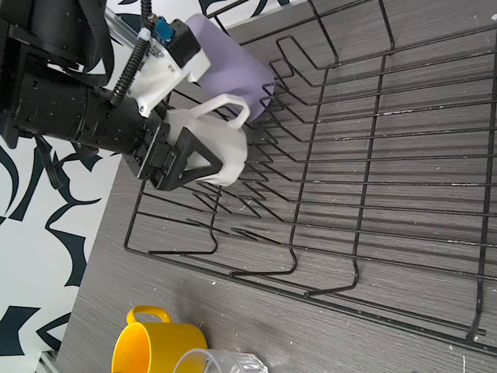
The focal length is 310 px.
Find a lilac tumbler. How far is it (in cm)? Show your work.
Position in the image: (237, 74)
Edge pixels: (204, 90), (241, 46)
Size in the image = sqrt((241 - 204)**2 + (90 - 46)**2) = 57 px
Physical size ~ 6.9 cm
Depth = focal length * physical size / size in the image = 310 * 6.9 / 57 = 37.5 cm
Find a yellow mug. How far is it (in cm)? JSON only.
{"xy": [153, 345], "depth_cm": 35.5}
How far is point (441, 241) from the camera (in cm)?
28.0
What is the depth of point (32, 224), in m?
0.643
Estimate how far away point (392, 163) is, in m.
0.346
